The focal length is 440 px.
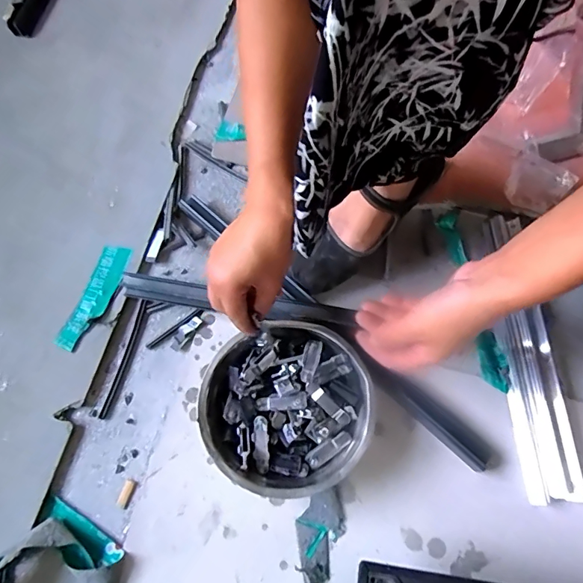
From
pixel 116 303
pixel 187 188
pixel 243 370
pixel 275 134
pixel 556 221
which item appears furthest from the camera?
pixel 187 188

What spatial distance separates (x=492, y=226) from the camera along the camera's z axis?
582 mm

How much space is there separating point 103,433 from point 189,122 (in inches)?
17.81

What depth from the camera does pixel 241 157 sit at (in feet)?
2.12

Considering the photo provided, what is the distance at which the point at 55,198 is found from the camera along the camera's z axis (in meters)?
0.63

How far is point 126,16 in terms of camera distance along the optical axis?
0.75 m

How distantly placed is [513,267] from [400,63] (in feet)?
0.54

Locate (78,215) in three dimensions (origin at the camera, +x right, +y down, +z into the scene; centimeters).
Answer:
(-29.7, -10.6, 61.9)

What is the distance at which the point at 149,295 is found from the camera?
0.57m

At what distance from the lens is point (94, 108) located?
2.248 ft

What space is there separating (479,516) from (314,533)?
0.18 m

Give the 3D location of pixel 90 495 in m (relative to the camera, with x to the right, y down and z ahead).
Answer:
(-0.226, 0.229, 0.499)

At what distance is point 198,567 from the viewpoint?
0.47m

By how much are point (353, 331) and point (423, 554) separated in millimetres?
244

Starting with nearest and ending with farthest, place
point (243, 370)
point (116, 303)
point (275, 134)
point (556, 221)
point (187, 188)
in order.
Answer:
1. point (556, 221)
2. point (275, 134)
3. point (243, 370)
4. point (116, 303)
5. point (187, 188)

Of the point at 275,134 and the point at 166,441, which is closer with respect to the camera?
the point at 275,134

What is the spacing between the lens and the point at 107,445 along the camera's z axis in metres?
0.52

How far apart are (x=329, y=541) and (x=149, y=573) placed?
19.2cm

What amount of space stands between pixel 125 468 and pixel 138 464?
0.01 m

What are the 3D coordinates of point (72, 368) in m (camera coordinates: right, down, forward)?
(-0.265, 0.094, 0.538)

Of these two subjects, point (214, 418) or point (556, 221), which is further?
point (214, 418)

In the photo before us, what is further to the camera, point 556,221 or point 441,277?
point 441,277

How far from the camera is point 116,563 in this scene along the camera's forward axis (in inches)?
18.28
